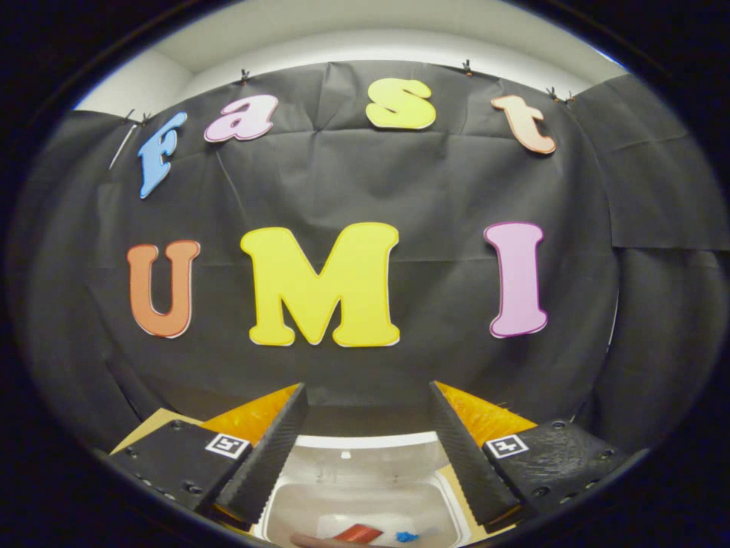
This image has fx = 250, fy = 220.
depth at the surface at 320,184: 21 in
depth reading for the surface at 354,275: 20 in
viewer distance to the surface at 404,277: 20 in
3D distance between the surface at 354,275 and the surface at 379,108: 21 in
